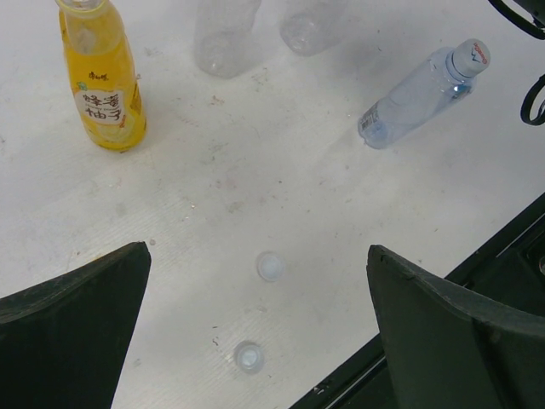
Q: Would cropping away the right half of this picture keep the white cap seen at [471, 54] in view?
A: no
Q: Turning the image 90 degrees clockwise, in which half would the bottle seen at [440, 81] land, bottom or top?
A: bottom
